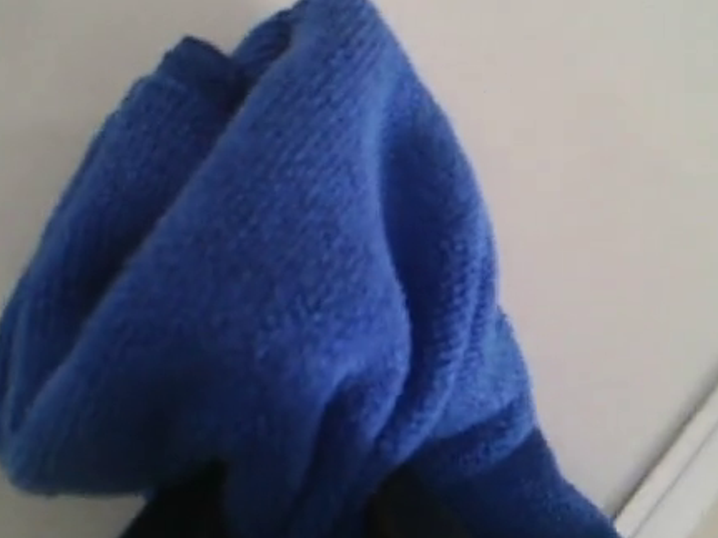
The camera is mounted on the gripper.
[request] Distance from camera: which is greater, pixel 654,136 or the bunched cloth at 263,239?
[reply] pixel 654,136
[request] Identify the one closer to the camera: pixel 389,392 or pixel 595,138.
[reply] pixel 389,392
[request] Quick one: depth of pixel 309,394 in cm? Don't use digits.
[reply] nine centimetres
